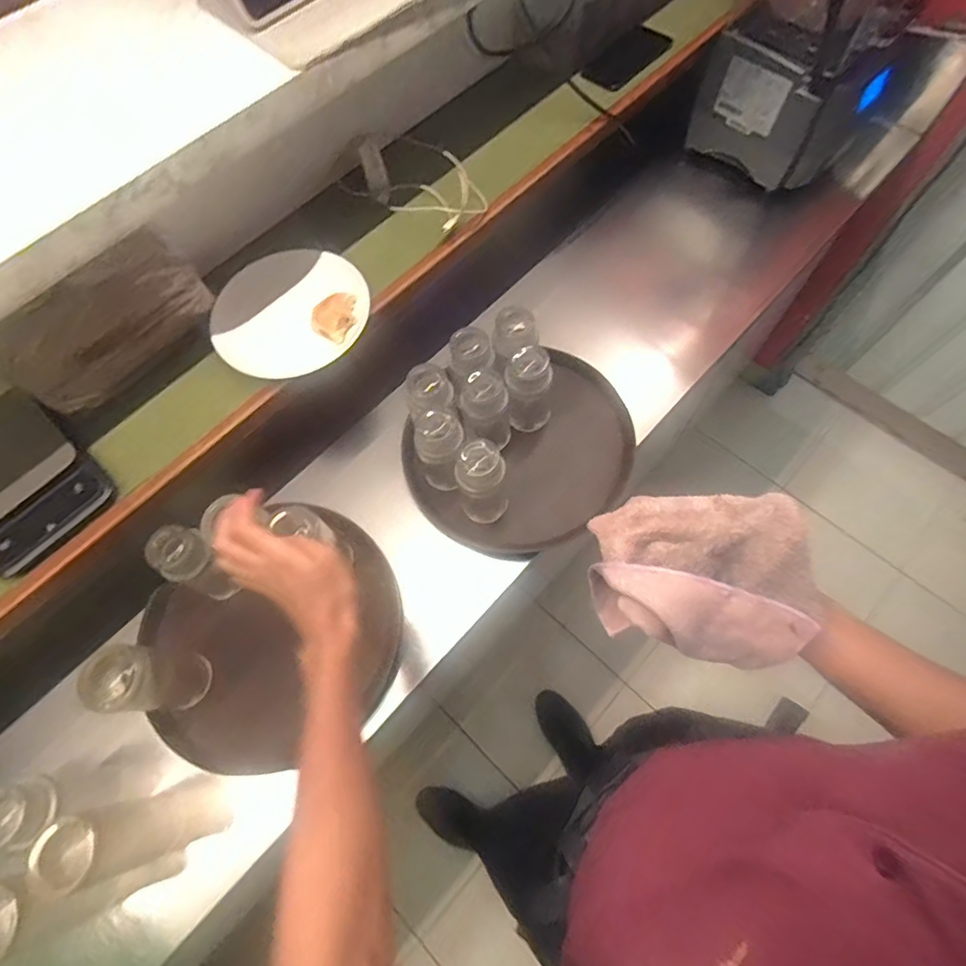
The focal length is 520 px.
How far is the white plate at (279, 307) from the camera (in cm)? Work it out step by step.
Edge pixels: (210, 312), (370, 312)
True span ≈ 20.6 cm
Span in the image = 370 − 210 = 160 px
Depth = focal length × true span ÷ span in the image = 520 × 20.6 ÷ 160 = 67.0 cm
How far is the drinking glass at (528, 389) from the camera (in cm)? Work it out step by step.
Edge pixels: (528, 346), (528, 433)
True span ≈ 12.6 cm
Span in the image = 433 − 346 = 87 px
Depth = focal length × true span ÷ span in the image = 520 × 12.6 ÷ 87 = 75.3 cm
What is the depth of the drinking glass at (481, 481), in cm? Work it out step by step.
Edge pixels: (474, 440), (490, 524)
True span ≈ 11.5 cm
Span in the image = √((490 − 474)² + (524 − 440)²) = 86 px
Depth = focal length × true span ÷ span in the image = 520 × 11.5 ÷ 86 = 69.5 cm
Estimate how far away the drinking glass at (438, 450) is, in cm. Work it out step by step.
Edge pixels: (439, 410), (439, 490)
True span ≈ 11.2 cm
Span in the image = 490 − 410 = 80 px
Depth = focal length × true span ÷ span in the image = 520 × 11.2 ÷ 80 = 72.8 cm
